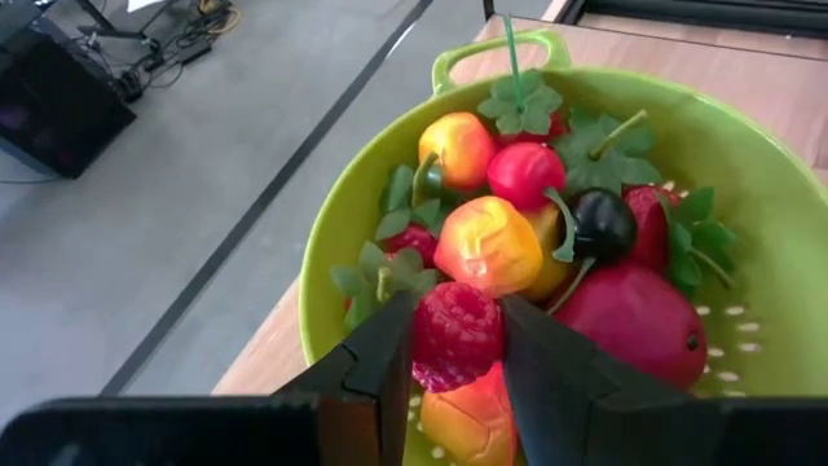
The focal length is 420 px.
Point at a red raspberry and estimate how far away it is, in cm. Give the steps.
Pixel: (456, 333)
Opposite edges: (457, 282), (457, 387)
Apparent size = 387 − 282 = 105 px
Actual size ≈ 2.4 cm
Distance = focal length × actual size / apparent size = 420 × 2.4 / 105 = 9.6 cm
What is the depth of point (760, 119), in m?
0.206
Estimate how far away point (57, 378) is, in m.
1.456
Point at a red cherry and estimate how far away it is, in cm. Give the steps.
Pixel: (527, 174)
Opposite edges: (501, 149), (544, 191)
Apparent size = √((544 − 501)² + (191 − 149)²) = 60 px
Actual size ≈ 2.1 cm
Distance = focal length × actual size / apparent size = 420 × 2.1 / 60 = 14.7 cm
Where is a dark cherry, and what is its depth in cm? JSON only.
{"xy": [604, 225], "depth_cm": 13.1}
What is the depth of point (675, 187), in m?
0.152
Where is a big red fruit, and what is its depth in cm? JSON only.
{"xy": [635, 317], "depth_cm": 12.2}
